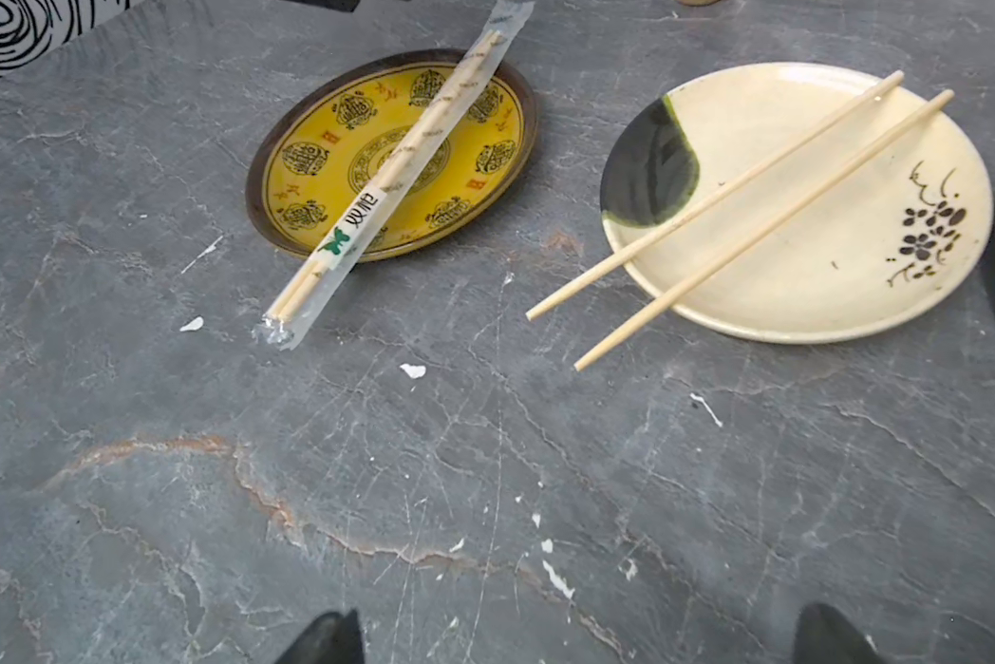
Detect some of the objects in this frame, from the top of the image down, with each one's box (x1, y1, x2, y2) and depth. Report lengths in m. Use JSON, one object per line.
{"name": "wrapped disposable chopsticks", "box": [254, 0, 534, 348], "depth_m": 0.252}
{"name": "wooden chopstick", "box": [265, 29, 503, 326], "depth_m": 0.300}
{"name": "yellow patterned plate", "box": [247, 49, 536, 261], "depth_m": 0.352}
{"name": "cream oval plate", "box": [601, 63, 992, 343], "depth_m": 0.251}

